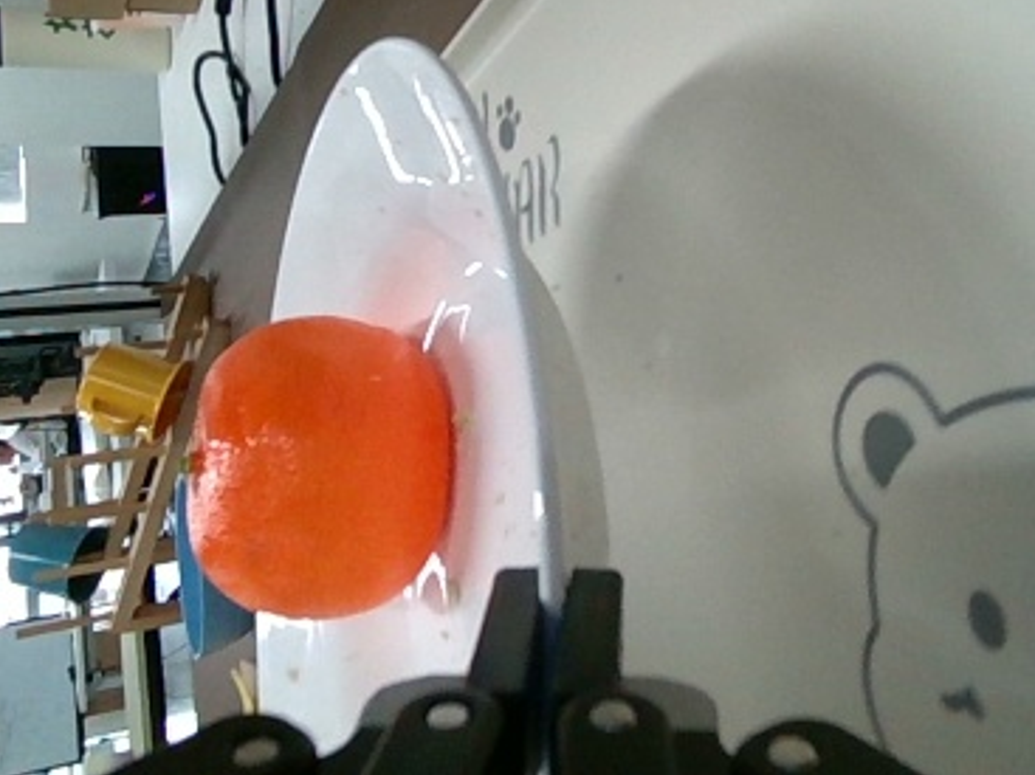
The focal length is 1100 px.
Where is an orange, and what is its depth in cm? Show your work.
Pixel: (325, 463)
Endpoints: (324, 317), (324, 618)
Span in the image = 618 - 317 = 301 px
True span ≈ 6.7 cm
Depth = focal length · true span / span in the image = 1100 · 6.7 / 301 = 24.5 cm
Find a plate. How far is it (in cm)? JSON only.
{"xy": [469, 269], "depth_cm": 23.9}
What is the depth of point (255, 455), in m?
0.231
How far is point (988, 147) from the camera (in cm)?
19.1
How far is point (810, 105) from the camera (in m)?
0.231
